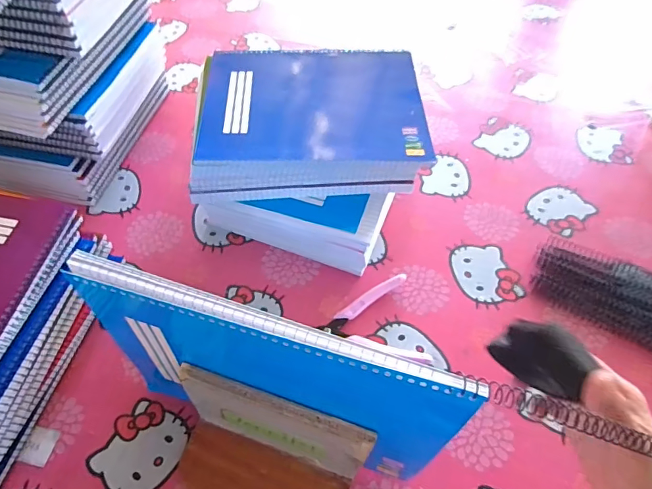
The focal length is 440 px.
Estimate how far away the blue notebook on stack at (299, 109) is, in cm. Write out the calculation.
Endpoints: (199, 106), (423, 109)
True size ≈ 26.1 cm
Apparent size = sqrt((423 - 199)^2 + (109 - 106)^2) = 224 px
Distance = focal length * true size / apparent size = 440 * 26.1 / 224 = 51.3 cm
